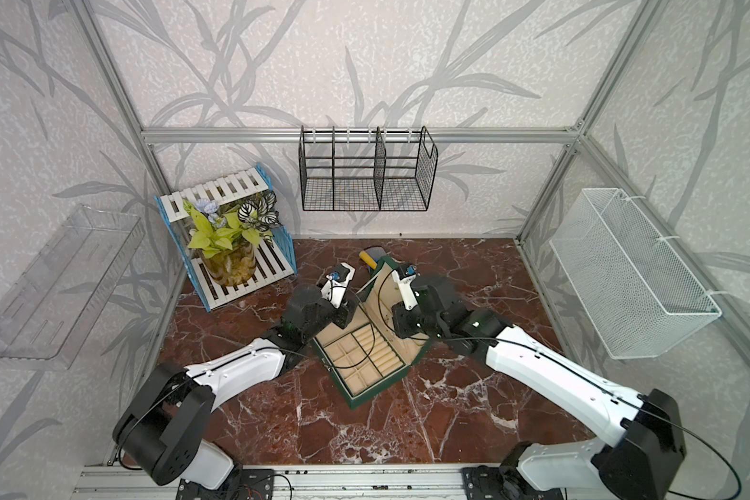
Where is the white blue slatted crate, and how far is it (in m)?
(275, 260), 1.142 m
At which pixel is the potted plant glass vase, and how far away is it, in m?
(227, 238), 0.881 m
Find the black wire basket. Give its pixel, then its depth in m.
(340, 169), 1.081 m
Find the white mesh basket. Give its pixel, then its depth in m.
(641, 300), 0.643 m
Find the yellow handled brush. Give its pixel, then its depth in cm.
(371, 255), 115.4 cm
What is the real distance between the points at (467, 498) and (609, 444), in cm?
39.9
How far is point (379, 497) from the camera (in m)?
0.742
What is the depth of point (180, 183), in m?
1.101
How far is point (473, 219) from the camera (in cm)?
122.9
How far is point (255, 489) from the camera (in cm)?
74.1
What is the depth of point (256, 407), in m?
0.864
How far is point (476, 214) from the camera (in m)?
1.219
